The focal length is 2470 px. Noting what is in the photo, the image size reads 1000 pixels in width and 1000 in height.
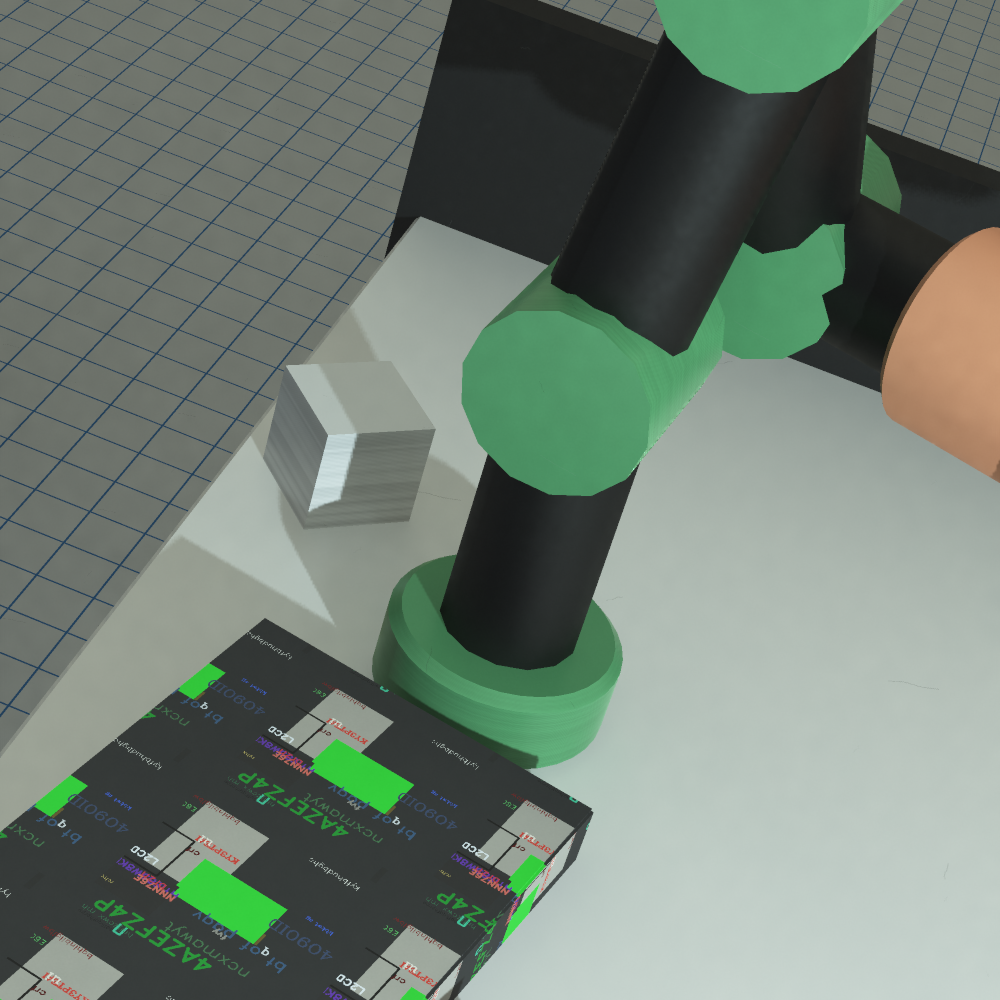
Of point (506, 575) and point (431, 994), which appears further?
point (506, 575)

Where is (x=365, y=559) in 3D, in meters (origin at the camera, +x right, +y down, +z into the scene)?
(-0.052, 0.023, 0.959)

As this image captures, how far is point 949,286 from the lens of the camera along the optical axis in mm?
805

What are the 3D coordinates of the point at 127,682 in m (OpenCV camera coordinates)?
(-0.131, 0.064, 0.868)

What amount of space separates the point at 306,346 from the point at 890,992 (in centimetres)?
161.7

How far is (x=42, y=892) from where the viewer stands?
747mm

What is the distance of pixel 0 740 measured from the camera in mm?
1853

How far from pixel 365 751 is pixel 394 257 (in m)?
0.37

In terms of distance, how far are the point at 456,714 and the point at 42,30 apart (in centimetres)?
206.6

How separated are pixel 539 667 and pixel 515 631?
0.067 feet

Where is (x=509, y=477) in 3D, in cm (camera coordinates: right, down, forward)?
(0.3, -0.8, 83.4)

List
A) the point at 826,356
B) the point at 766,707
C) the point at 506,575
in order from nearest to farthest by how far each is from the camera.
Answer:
the point at 506,575 < the point at 766,707 < the point at 826,356

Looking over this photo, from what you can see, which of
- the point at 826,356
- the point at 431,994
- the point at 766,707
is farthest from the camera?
the point at 826,356

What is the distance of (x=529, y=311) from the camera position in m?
0.79

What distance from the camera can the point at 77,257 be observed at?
241.7cm

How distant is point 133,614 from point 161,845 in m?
0.14

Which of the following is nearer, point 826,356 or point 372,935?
point 372,935

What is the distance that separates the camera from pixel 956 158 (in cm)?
111.1

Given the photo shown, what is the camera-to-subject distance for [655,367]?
0.79 m

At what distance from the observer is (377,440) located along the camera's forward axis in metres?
0.95

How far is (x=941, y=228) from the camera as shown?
3.648ft

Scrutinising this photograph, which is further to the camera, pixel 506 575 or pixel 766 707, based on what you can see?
pixel 766 707

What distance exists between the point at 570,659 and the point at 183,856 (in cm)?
17.5
